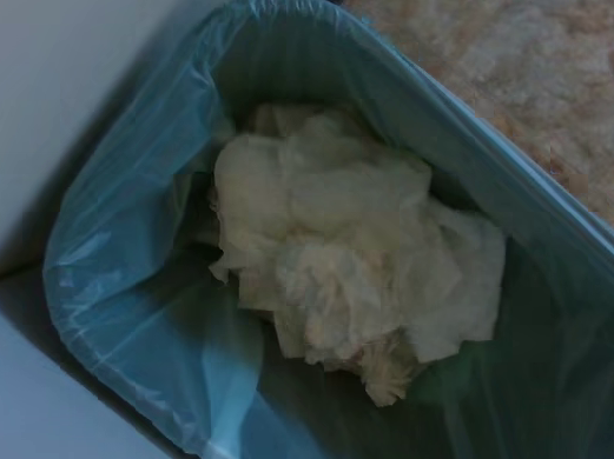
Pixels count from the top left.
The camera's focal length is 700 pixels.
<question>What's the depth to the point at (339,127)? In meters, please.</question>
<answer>It's 0.573 m away.</answer>
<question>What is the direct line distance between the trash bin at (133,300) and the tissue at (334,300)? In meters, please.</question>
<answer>Approximately 0.178 m.</answer>
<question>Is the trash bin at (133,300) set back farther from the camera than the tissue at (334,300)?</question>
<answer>no</answer>
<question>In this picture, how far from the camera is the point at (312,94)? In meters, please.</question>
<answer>The depth is 0.558 m.</answer>
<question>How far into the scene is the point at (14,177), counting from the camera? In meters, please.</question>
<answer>0.378 m from the camera.</answer>
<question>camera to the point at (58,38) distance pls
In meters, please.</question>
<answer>Somewhere near 0.309 m.</answer>
